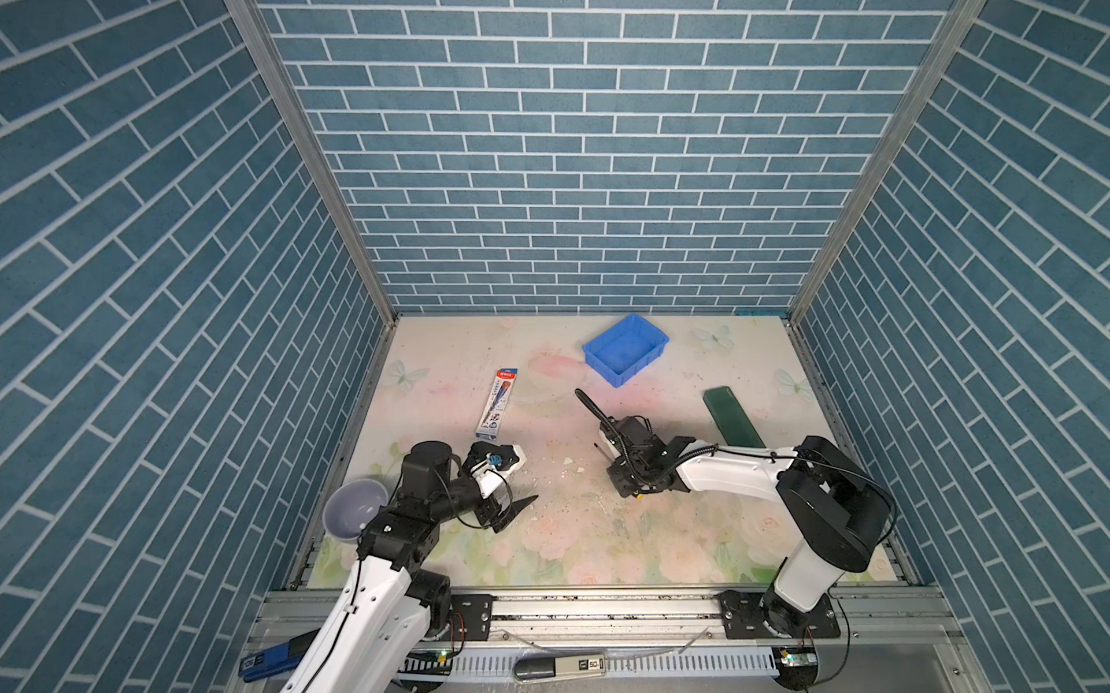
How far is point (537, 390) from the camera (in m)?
1.07
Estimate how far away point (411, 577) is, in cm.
55.2
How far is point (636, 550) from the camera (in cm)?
83.3
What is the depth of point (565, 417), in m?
1.02
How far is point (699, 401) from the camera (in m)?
1.06
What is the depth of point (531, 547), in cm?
83.5
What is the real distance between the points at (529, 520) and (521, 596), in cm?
13.7
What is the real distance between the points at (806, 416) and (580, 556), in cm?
63.8
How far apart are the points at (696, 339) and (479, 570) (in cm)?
78.4
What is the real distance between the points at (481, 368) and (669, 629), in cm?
70.7
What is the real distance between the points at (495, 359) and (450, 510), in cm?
53.6
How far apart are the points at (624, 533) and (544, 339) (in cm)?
54.7
